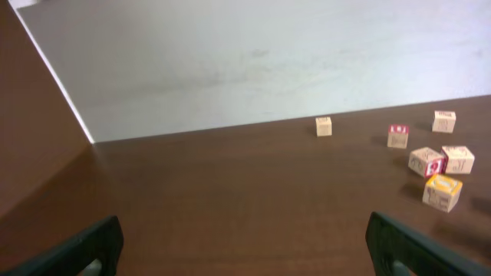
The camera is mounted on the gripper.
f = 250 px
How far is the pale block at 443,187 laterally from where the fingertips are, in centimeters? right 24.6 centimeters
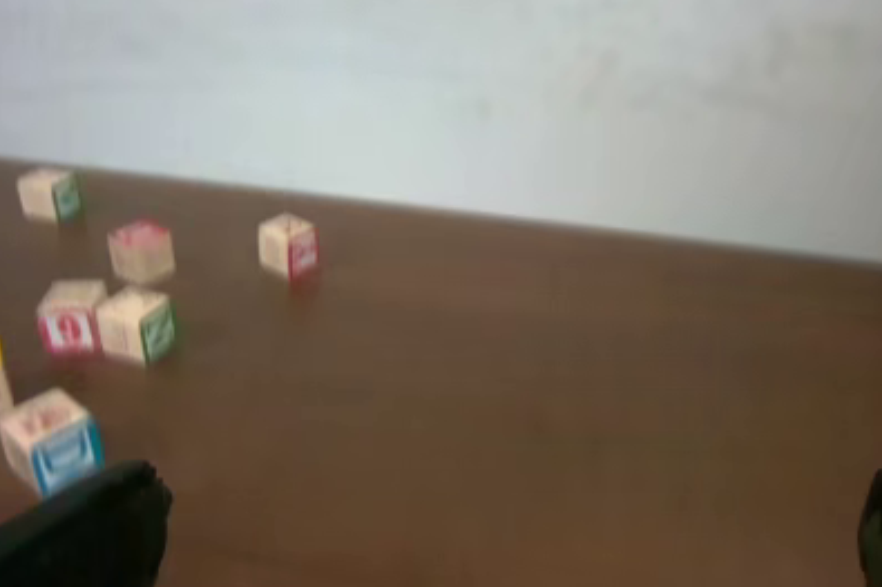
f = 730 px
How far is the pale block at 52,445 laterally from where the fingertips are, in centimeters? left 21.3 centimeters
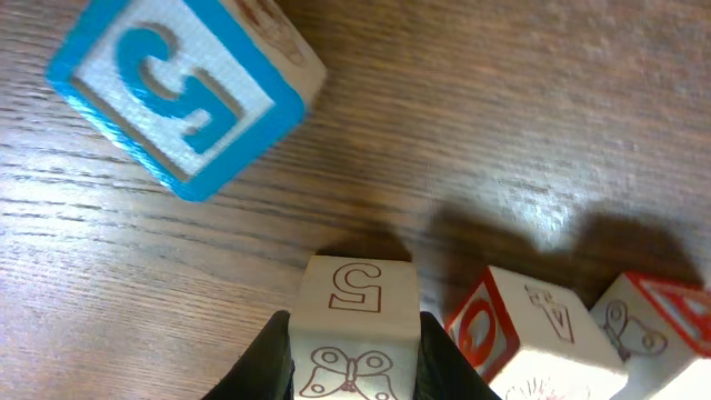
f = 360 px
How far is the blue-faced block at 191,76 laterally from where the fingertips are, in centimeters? left 2.4 centimeters
